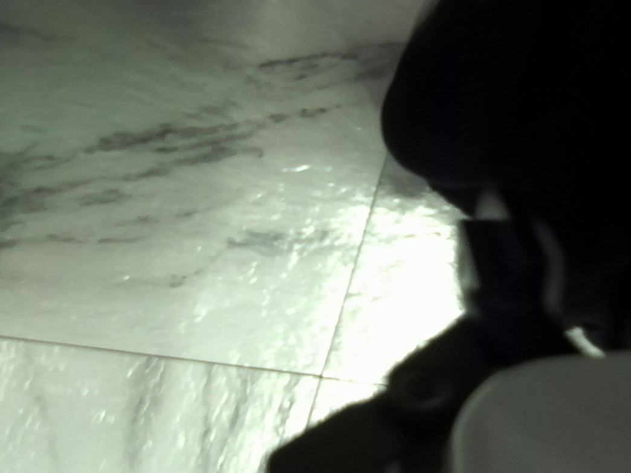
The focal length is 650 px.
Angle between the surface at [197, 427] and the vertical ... 90°
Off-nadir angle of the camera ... 22°
